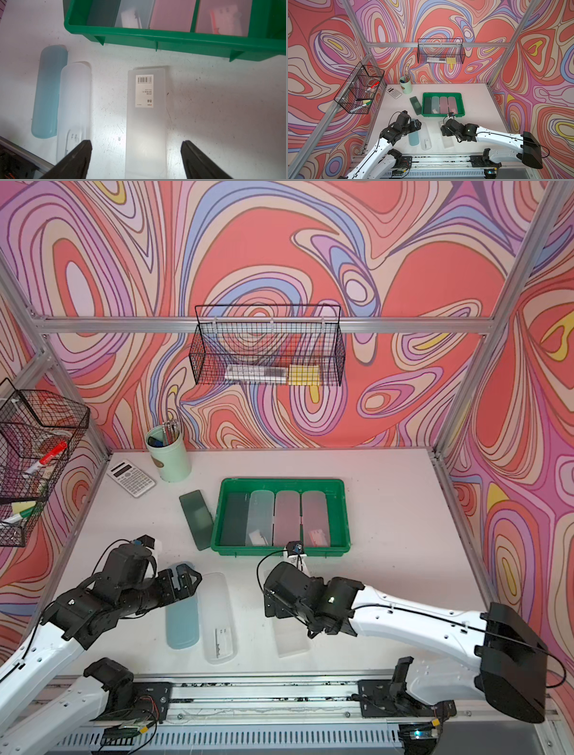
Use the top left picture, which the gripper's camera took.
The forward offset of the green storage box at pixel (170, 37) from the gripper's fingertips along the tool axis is 4.0 inches.
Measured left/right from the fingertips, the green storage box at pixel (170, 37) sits 1.7 inches to the right.
